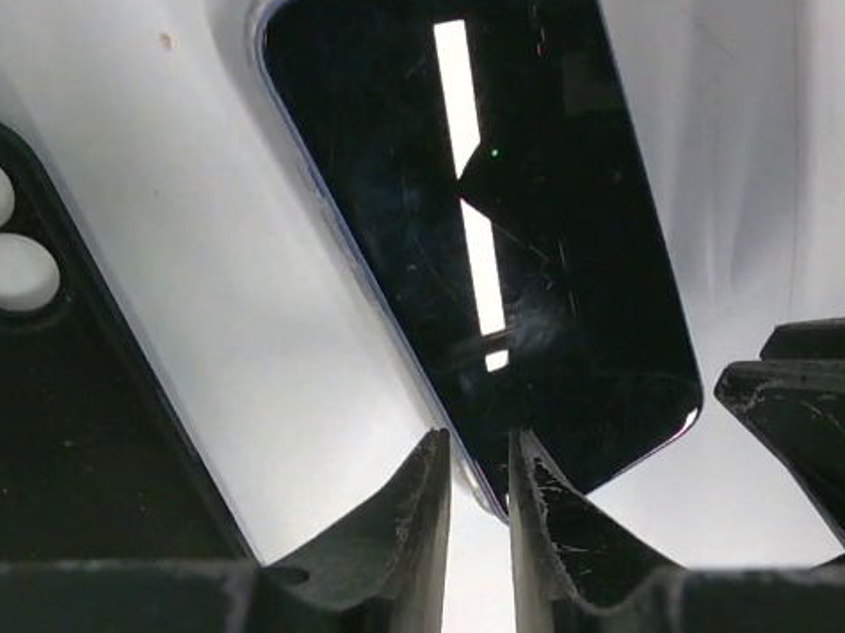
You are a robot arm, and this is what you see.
1. whats the distance gripper tips -> the phone case @ column 18, row 415
~98 mm.
